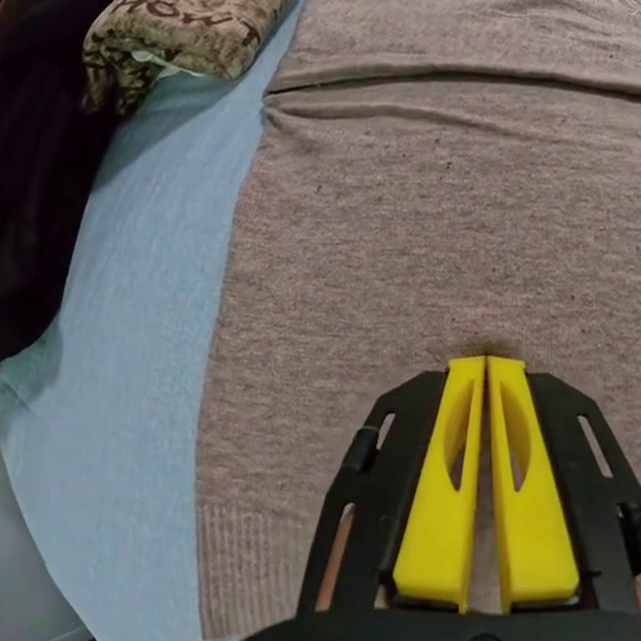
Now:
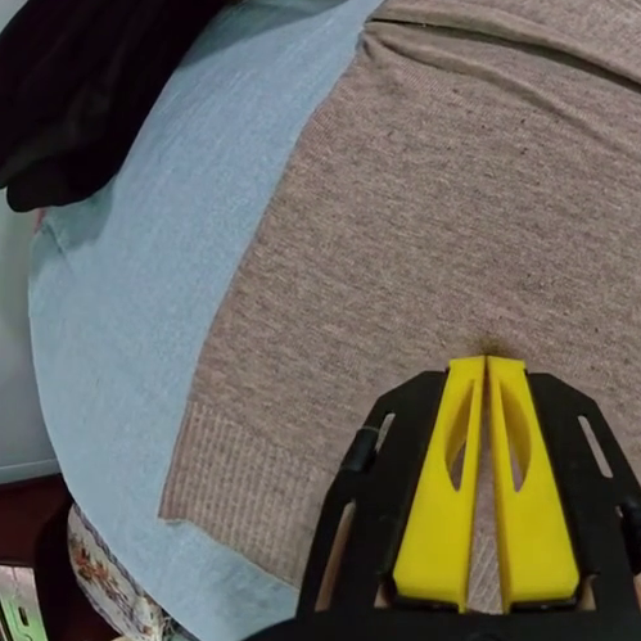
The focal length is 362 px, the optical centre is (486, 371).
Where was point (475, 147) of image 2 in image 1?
[403, 175]
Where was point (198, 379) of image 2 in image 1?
[201, 482]
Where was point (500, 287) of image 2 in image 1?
[471, 289]
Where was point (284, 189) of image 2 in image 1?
[234, 267]
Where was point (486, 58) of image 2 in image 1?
[384, 97]
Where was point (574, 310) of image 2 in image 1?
[546, 286]
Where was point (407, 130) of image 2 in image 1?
[334, 179]
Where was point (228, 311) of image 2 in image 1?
[211, 403]
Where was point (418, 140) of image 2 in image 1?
[347, 185]
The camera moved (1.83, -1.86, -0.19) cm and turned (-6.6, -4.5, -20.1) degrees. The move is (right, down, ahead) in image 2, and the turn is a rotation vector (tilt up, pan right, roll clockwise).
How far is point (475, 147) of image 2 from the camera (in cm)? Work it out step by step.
Match in image 1: (403, 175)
Lens distortion: too large to triangulate
Depth: about 18.7 cm
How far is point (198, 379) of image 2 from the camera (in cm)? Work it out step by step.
Match in image 1: (201, 482)
Lens distortion: too large to triangulate
Depth: about 18.4 cm
